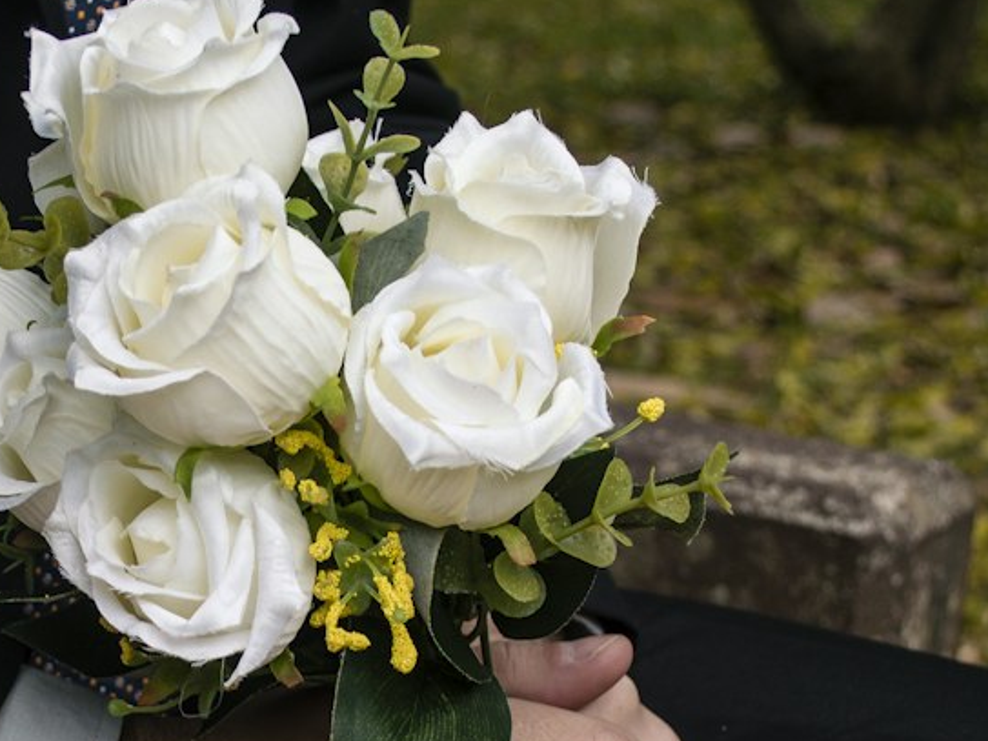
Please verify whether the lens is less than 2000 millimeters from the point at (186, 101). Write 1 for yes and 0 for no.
1
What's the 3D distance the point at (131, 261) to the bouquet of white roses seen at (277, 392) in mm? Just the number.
49
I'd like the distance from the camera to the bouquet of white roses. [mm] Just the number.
936
